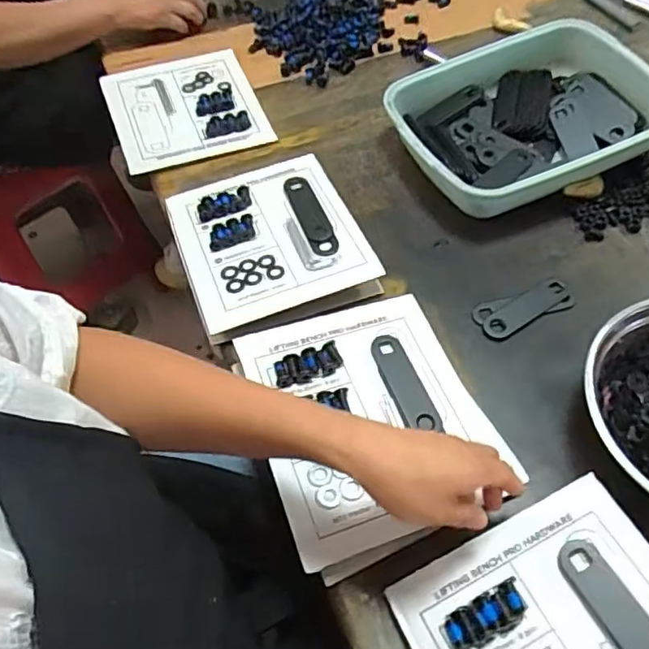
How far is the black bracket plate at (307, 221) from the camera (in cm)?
65.3
